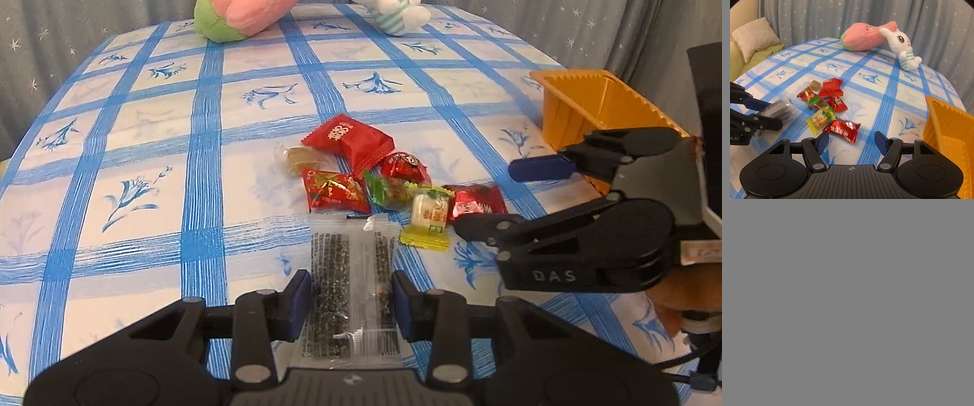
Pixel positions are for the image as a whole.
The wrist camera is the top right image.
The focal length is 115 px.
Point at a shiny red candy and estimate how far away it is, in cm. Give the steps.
Pixel: (843, 128)
Opposite edges: (827, 125), (857, 133)
Apparent size = √((857 - 827)² + (133 - 125)²) = 31 px
Actual size ≈ 4.5 cm
Distance = focal length · actual size / apparent size = 115 · 4.5 / 31 = 16.7 cm
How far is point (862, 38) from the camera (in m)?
0.366
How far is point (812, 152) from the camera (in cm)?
7.1
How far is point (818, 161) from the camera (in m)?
0.061
